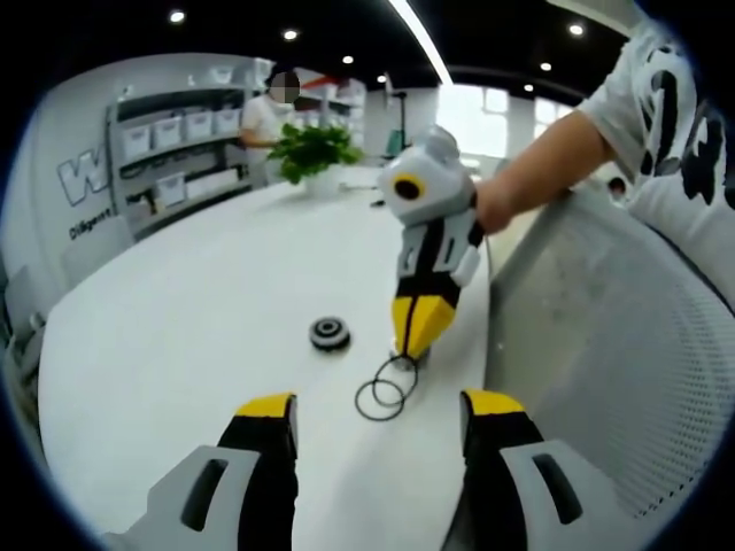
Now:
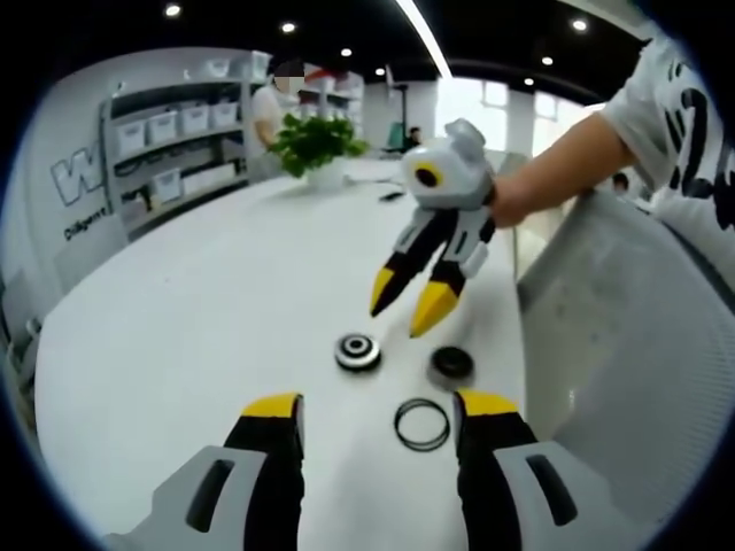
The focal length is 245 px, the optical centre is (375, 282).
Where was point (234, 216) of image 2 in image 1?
[235, 220]
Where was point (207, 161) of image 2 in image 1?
[210, 166]
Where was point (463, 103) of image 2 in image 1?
[463, 111]
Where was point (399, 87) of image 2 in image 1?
[398, 95]
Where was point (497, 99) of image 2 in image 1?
[498, 106]
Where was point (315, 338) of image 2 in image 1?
[296, 326]
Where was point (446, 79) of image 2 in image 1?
[446, 86]
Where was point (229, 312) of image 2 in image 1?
[224, 305]
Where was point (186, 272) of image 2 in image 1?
[188, 271]
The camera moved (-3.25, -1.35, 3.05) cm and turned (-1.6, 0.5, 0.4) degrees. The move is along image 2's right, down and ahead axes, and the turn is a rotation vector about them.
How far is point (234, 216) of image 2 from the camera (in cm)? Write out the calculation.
Same point in image 1: (235, 220)
Lens distortion: too large to triangulate
Depth ≈ 66.4 cm
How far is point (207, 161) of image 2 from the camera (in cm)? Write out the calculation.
Same point in image 1: (210, 166)
Lens distortion: too large to triangulate
Depth ≈ 202.7 cm
